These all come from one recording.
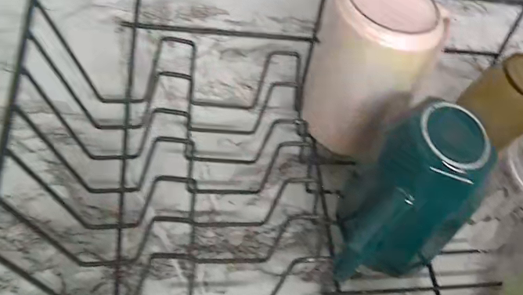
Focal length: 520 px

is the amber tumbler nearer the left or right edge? Right
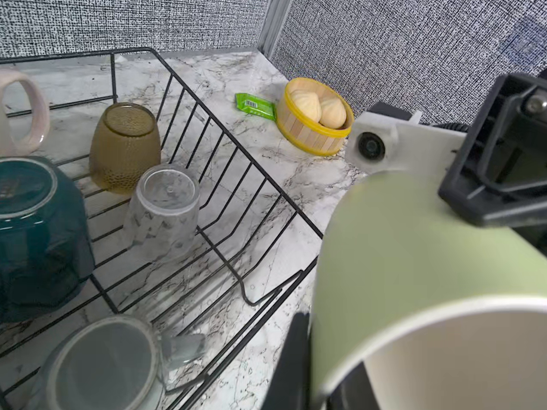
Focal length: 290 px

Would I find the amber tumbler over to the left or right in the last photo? Left
